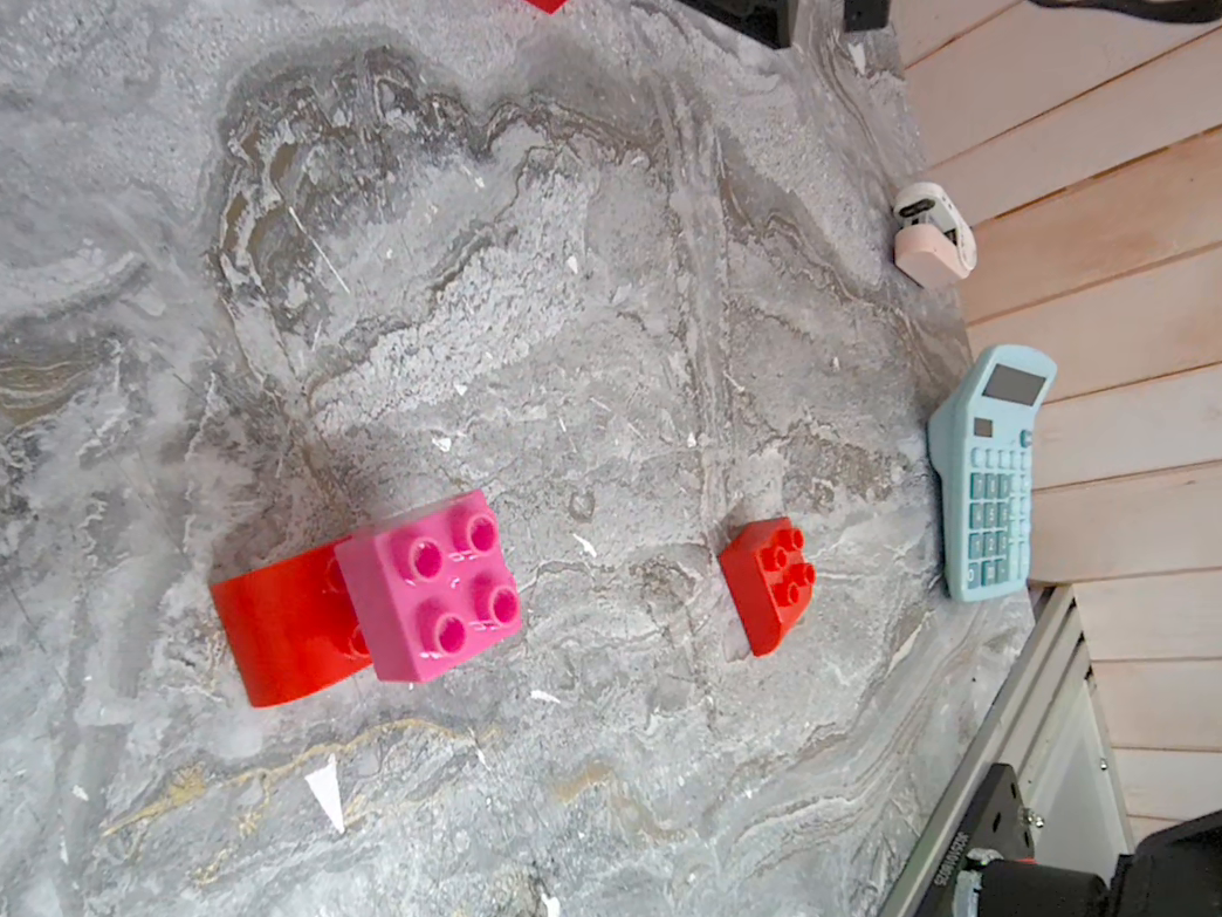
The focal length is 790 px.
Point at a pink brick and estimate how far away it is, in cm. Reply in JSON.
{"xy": [427, 587], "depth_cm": 17.0}
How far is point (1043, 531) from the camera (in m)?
0.631
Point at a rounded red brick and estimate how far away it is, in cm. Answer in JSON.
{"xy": [281, 636], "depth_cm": 19.0}
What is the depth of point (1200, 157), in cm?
49.2
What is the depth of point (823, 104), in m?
0.428
